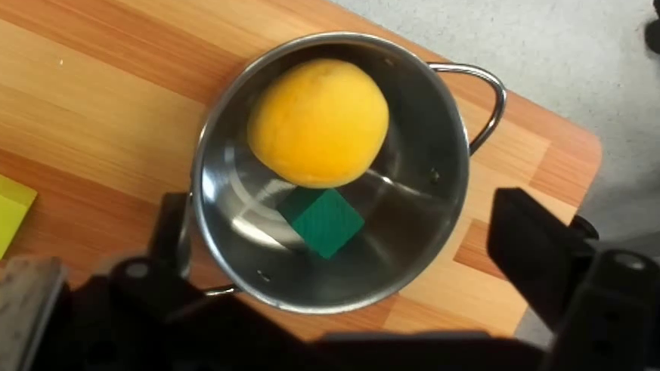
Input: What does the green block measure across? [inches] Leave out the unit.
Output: 1.5
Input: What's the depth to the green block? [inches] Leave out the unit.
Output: 11.2
